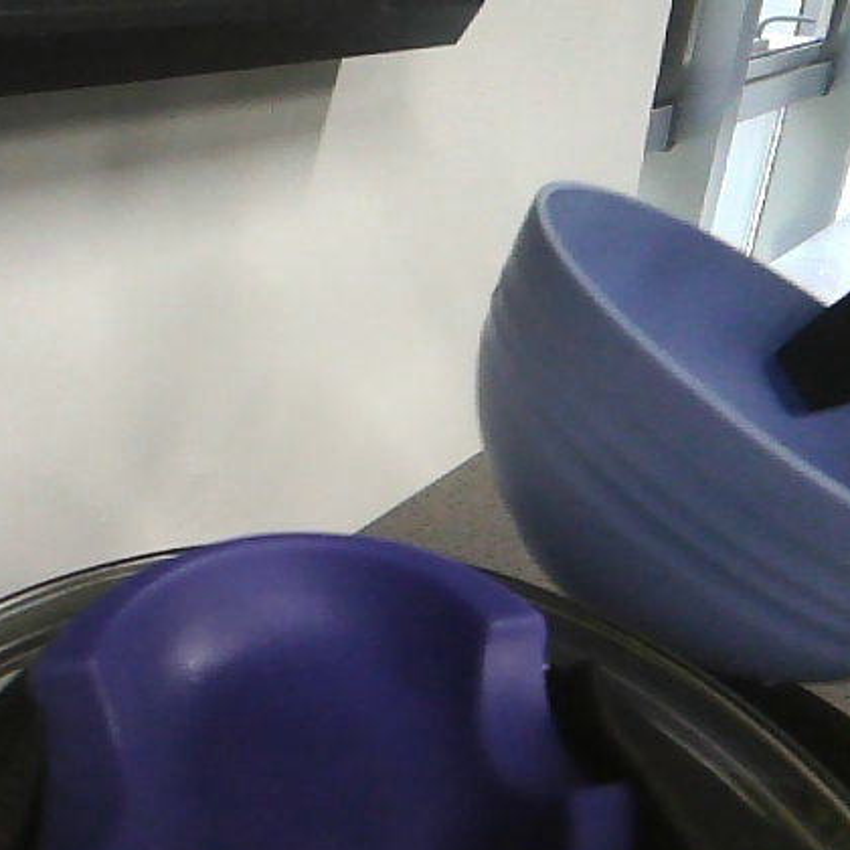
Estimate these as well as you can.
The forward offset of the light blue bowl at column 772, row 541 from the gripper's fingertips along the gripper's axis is eight centimetres.
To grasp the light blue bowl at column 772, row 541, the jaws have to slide right.
